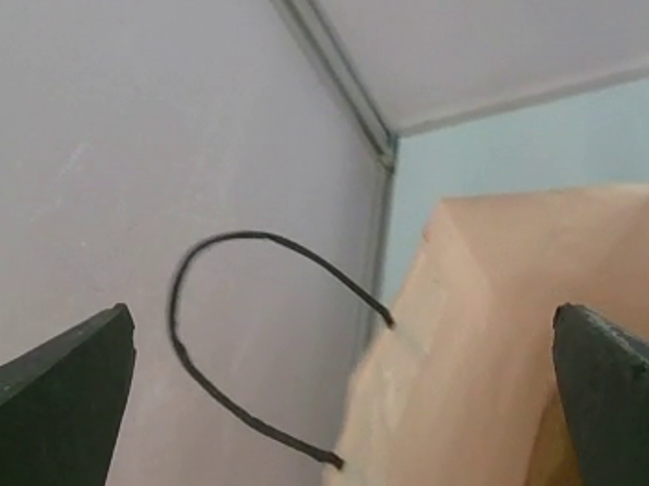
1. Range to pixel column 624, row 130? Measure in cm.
67.8 cm
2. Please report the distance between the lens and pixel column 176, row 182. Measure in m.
0.525 m
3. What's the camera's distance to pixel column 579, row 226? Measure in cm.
34.2 cm
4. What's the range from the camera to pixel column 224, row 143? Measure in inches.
23.1 in
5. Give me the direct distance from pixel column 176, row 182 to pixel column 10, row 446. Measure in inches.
17.3 in
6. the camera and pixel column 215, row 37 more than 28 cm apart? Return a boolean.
True
